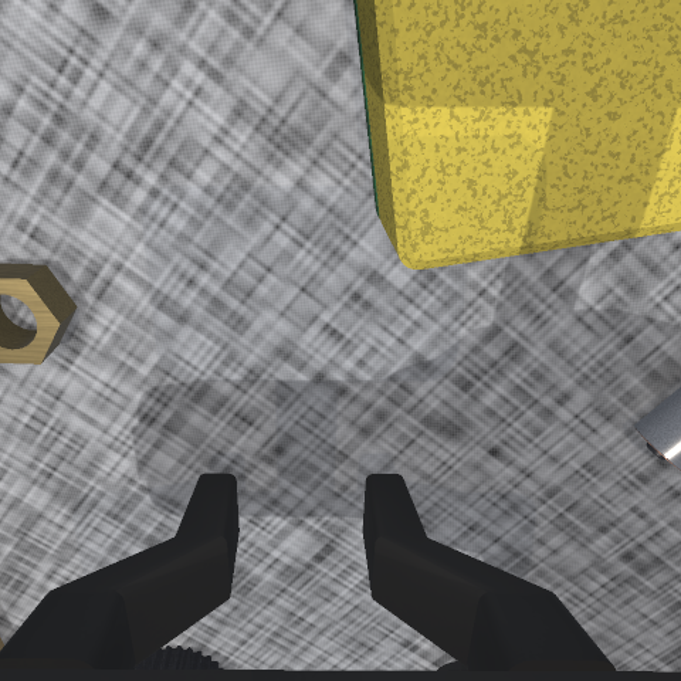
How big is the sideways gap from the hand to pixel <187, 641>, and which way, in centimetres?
left by 3.4
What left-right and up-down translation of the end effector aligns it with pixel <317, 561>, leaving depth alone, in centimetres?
right by 0.5, down by 3.4
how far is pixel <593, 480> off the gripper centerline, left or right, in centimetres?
right by 7.5
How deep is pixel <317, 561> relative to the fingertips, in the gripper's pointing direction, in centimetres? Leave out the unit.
1.6
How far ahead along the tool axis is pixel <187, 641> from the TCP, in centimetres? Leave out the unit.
1.6
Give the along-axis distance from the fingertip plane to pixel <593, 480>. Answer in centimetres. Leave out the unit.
1.6
